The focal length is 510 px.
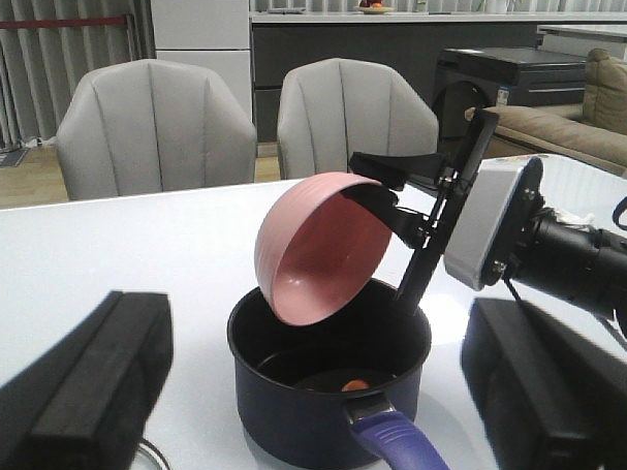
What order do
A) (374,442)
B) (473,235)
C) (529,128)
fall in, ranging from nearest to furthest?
(473,235)
(374,442)
(529,128)

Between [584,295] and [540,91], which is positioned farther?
[540,91]

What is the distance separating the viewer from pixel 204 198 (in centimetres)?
89.5

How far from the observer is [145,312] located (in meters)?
0.103

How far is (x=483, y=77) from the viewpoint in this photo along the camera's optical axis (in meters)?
2.132

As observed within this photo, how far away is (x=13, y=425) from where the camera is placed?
0.074 m

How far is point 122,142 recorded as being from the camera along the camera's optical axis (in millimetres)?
1299

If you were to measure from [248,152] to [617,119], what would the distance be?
1371mm

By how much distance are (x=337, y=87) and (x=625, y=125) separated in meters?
1.091

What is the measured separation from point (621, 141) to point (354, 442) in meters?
1.431

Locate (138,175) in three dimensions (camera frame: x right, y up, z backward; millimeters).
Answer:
(-463, 159, -1343)

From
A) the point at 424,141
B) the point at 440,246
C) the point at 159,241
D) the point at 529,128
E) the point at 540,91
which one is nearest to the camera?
the point at 440,246

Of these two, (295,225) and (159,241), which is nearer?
(295,225)

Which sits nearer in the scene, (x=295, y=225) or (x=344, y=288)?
(x=295, y=225)

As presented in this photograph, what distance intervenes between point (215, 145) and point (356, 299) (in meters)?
0.942

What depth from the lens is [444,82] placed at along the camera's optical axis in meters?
2.371

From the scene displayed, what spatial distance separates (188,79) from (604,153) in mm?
1190

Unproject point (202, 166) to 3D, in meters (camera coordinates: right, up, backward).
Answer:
(-0.299, 0.185, -1.367)

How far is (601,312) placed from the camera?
33.9 cm

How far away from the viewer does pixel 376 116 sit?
1.458 m

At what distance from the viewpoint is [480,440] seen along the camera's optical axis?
43.3 cm

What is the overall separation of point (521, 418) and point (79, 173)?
1.277 metres

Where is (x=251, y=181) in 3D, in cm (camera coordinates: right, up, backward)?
(-16.5, 14.3, -134.4)
